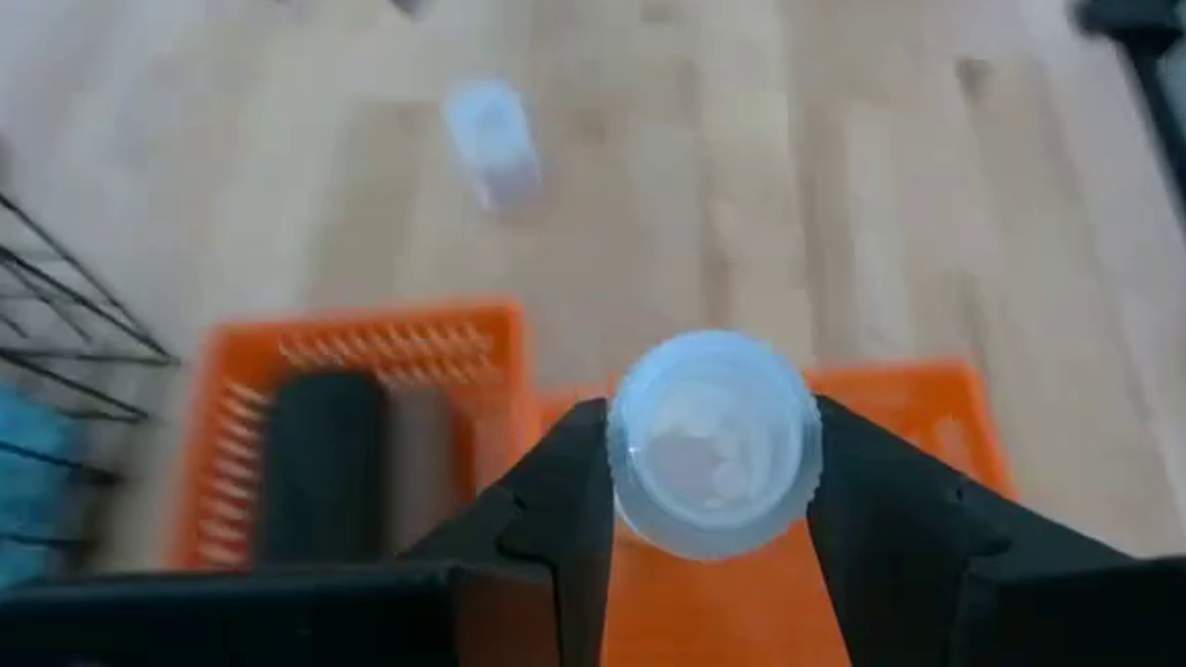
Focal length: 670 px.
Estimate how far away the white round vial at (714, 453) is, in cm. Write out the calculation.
Physical span ≈ 3.2 cm
Endpoints: (714, 331), (714, 559)
Apparent span = 559 - 331 = 228 px
Distance from the camera = focal length · physical span / apparent span = 670 · 3.2 / 228 = 9.4 cm
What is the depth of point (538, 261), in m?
0.307
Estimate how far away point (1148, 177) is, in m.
0.322
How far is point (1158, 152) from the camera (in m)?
0.328
